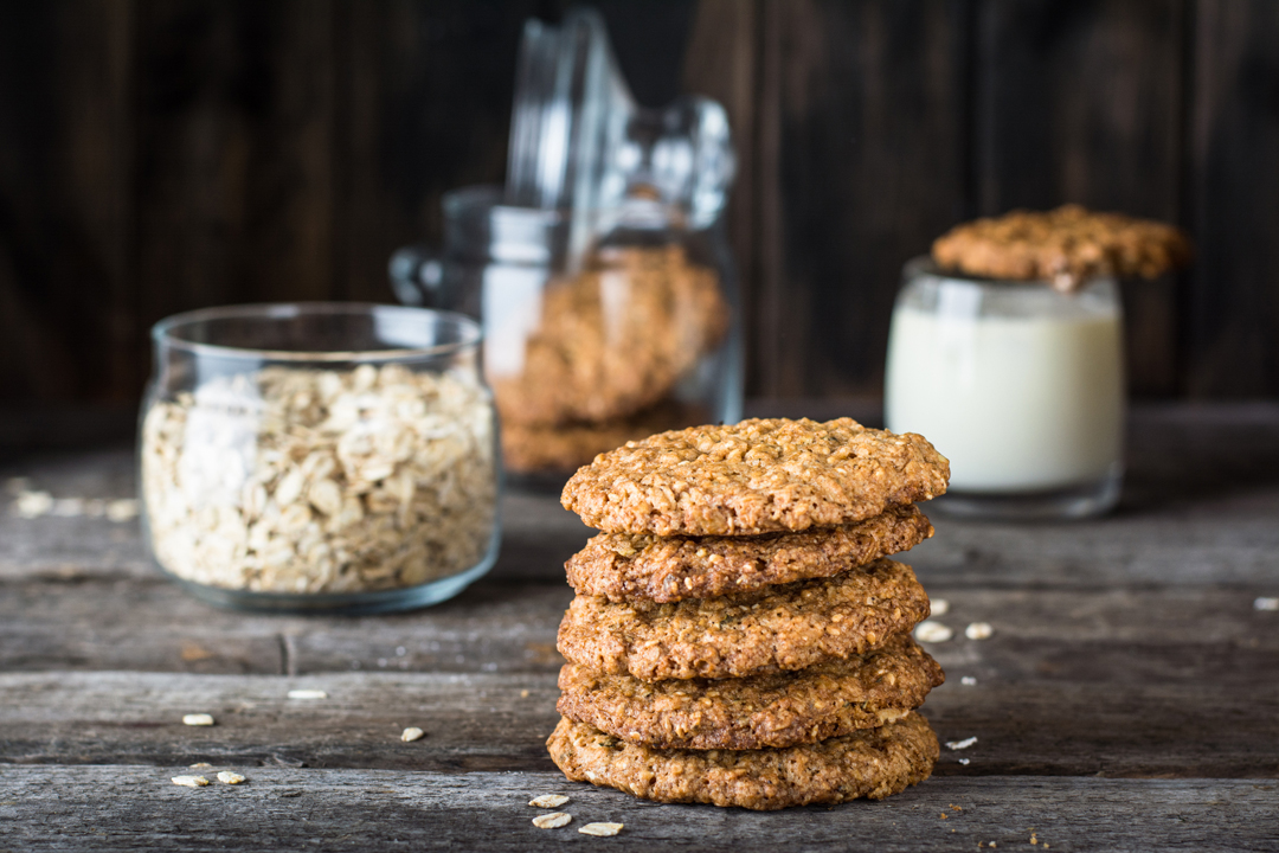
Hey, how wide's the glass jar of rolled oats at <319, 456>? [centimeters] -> 9.6cm
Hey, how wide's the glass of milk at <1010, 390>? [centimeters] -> 8.5cm
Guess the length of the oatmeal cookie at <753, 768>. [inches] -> 3.1in
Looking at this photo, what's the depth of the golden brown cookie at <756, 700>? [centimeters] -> 43.0cm
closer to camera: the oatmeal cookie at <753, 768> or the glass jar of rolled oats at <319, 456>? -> The oatmeal cookie
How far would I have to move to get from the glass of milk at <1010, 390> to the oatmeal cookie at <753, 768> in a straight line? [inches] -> 9.0in
